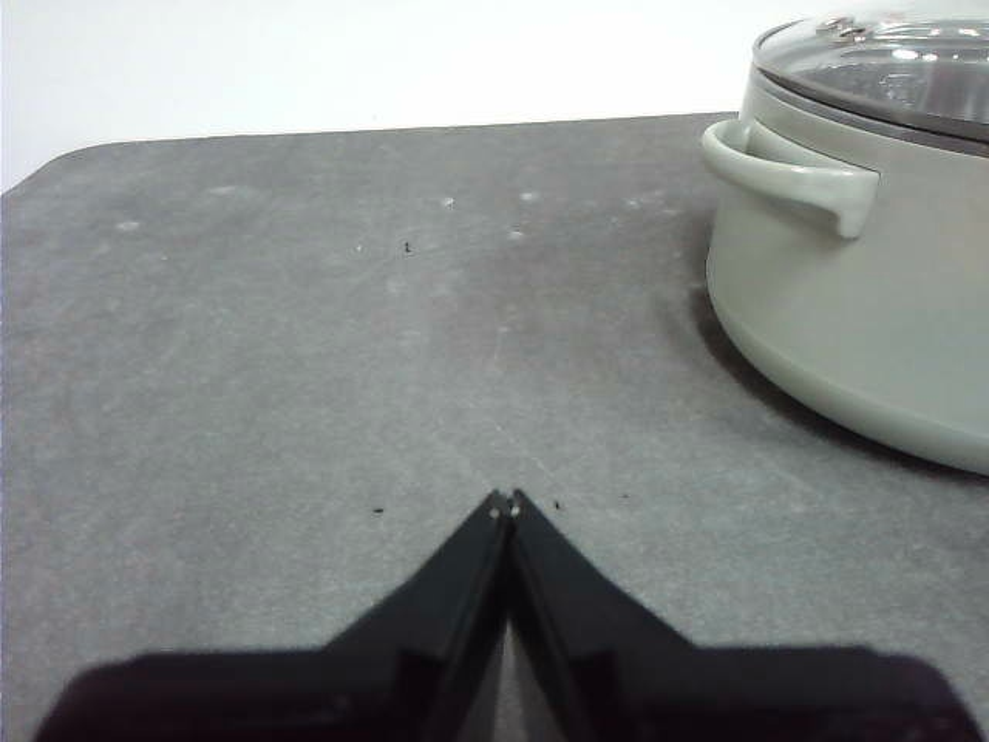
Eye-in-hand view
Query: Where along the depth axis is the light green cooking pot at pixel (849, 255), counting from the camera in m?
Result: 0.26
